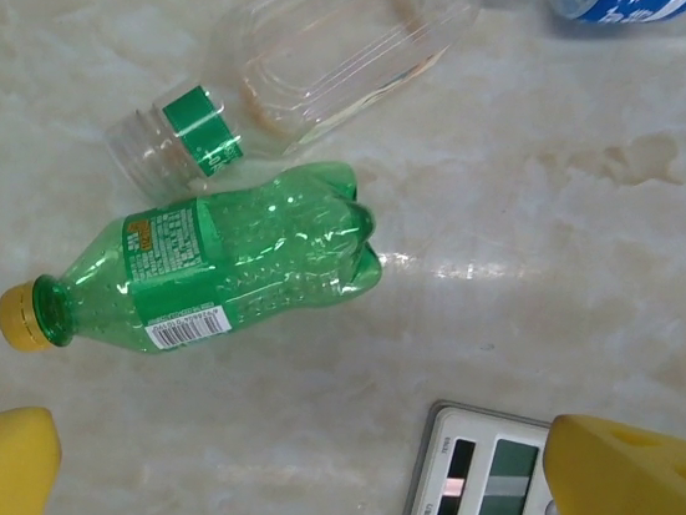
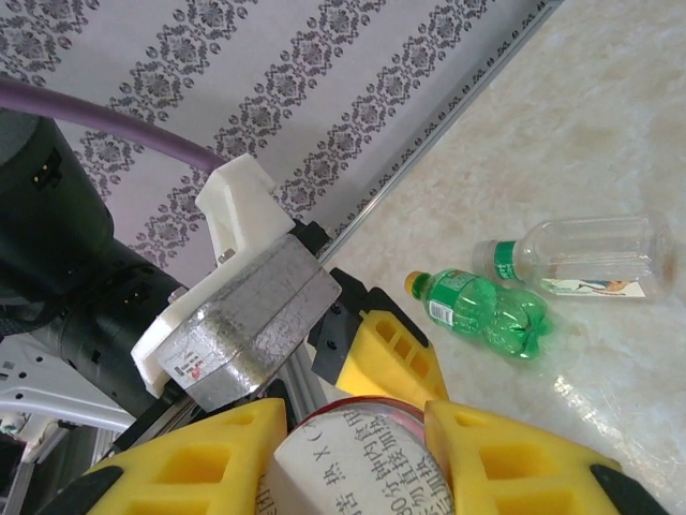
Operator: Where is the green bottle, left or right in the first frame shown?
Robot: left
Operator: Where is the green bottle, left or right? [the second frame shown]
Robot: right
